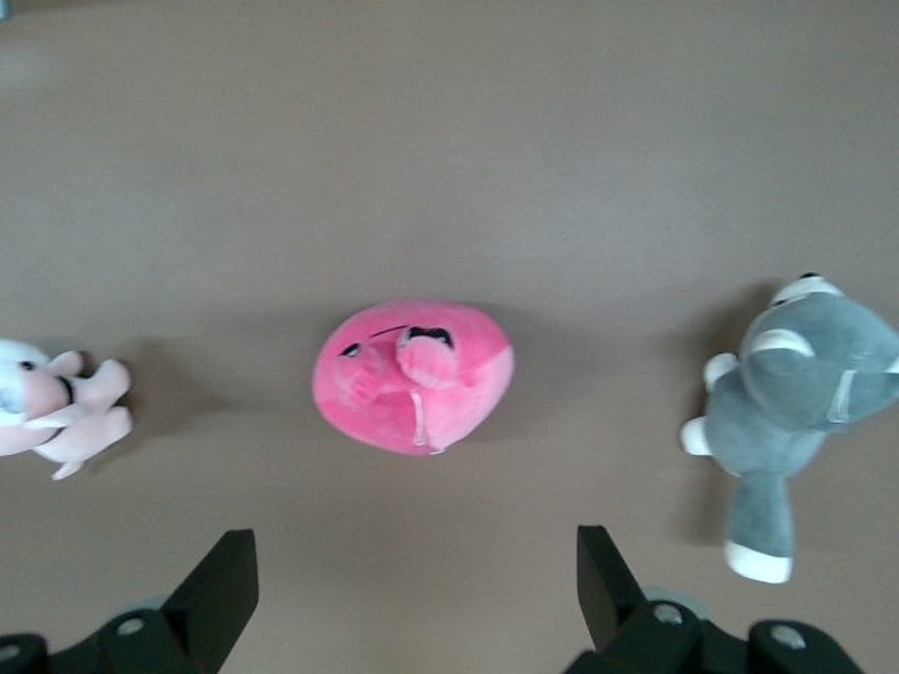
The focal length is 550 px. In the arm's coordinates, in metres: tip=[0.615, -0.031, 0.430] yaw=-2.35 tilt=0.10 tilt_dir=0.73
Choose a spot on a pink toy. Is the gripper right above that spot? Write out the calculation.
Pink toy: at (410, 375)
Spot straight below the gripper: (471, 370)
Error right in the picture ≈ -0.047 m
Error up in the picture ≈ 0.002 m
Picture right, in the arm's axes = (cos(yaw), sin(yaw)) = (cos(-2.35), sin(-2.35)) = (-0.703, -0.711)
Picture up, in the arm's axes = (-sin(yaw), cos(yaw)) = (0.711, -0.703)
Move = error right · picture right + error up · picture up = -0.047 · (-0.703, -0.711) + 0.002 · (0.711, -0.703) = (0.034, 0.032) m
Goal = tip + move = (0.615, -0.031) + (0.034, 0.032) = (0.649, 0.001) m
Length of the move = √(0.034² + 0.032²) = 0.047 m
Lined up (within 0.02 m)? 0.047 ≥ 0.02, so no
